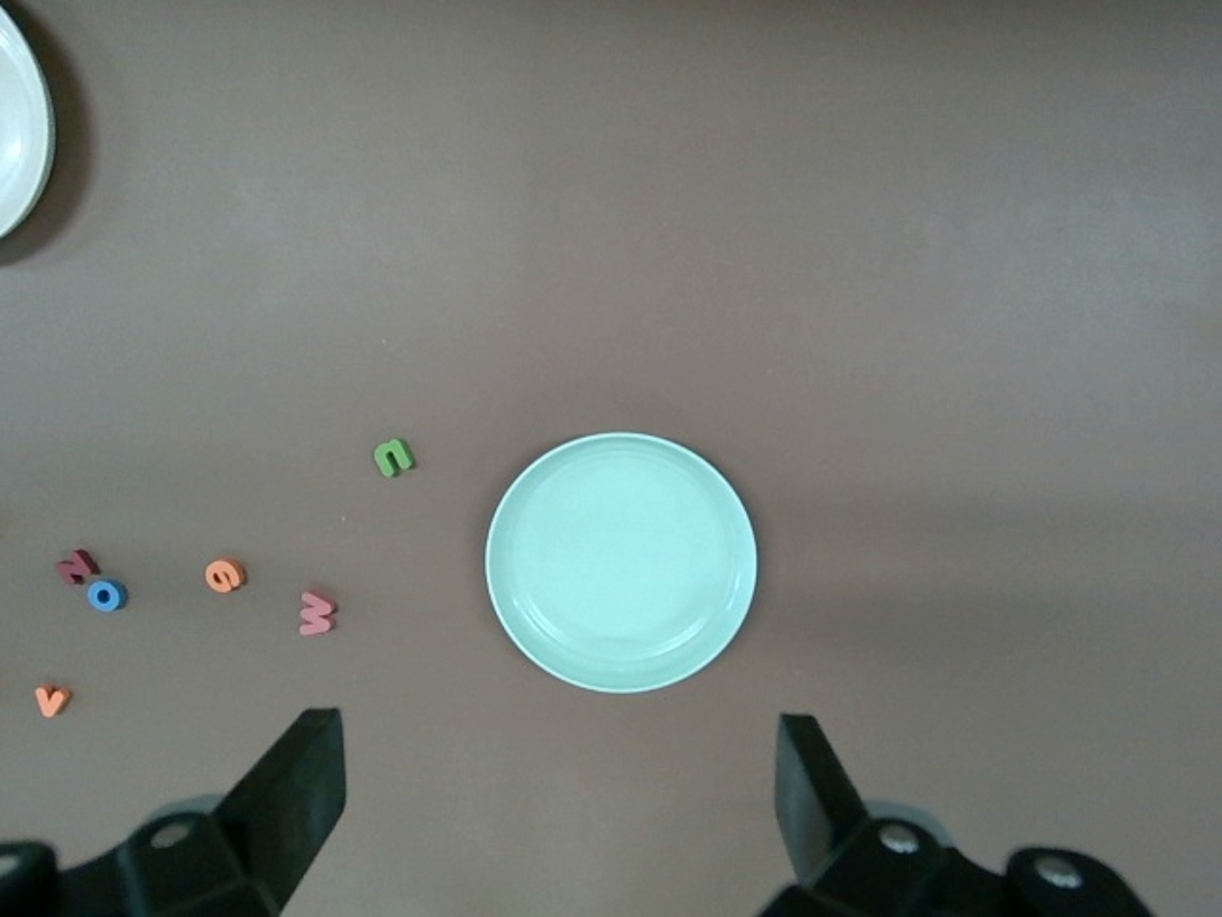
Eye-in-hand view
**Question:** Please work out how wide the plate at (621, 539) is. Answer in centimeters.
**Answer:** 19.9 centimeters

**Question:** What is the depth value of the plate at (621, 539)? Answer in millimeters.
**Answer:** 558 millimeters

